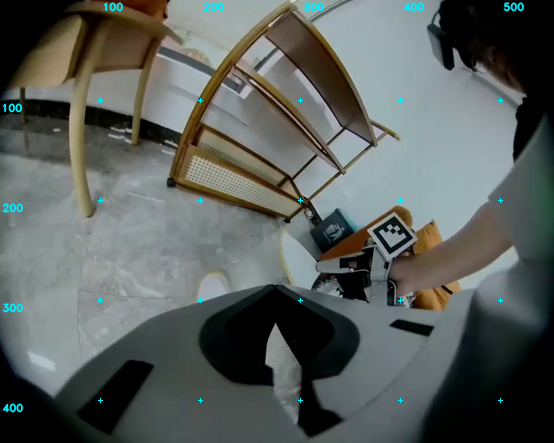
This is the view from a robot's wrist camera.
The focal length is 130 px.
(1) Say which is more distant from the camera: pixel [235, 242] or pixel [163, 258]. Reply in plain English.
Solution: Farther: pixel [235, 242]
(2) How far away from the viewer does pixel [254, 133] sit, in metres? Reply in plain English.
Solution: 0.618 metres or so.
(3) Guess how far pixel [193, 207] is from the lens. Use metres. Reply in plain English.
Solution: Maybe 0.443 metres.
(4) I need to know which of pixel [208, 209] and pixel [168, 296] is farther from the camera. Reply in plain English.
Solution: It would be pixel [208, 209].
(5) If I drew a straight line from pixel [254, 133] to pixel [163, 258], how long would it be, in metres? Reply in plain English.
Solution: It's about 0.697 metres.
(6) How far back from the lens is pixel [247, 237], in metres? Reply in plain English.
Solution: The depth is 0.550 metres.
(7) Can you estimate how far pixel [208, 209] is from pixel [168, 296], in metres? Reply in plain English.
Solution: Close to 0.341 metres.
